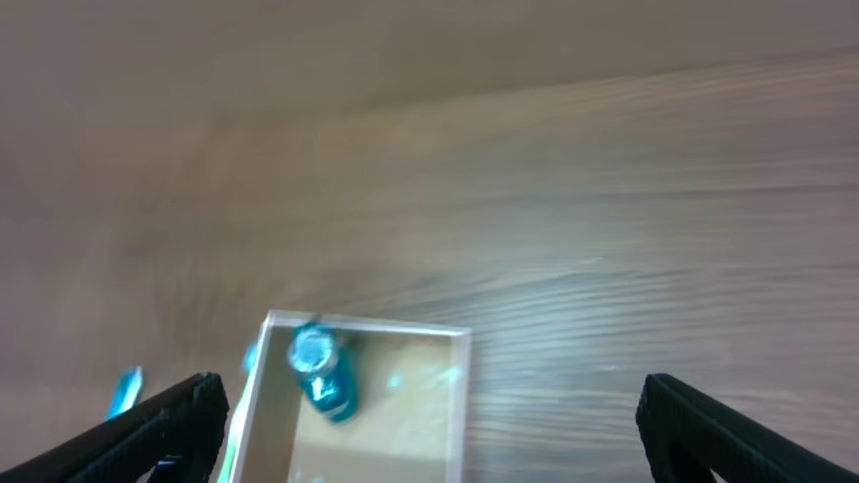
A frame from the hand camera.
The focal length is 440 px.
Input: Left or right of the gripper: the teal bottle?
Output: Left.
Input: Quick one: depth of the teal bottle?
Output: 39.0 centimetres.
